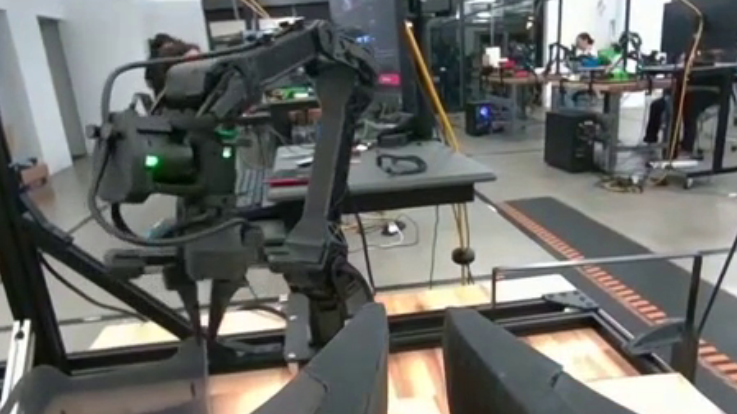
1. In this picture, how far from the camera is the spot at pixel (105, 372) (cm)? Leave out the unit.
69
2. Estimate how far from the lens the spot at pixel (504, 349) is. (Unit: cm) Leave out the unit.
8
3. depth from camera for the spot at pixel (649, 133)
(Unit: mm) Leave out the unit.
4717
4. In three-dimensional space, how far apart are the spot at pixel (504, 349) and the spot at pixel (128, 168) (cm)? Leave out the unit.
41
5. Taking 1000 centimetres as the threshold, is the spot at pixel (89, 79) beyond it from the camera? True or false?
false
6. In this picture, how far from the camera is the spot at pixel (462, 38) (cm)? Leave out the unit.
551
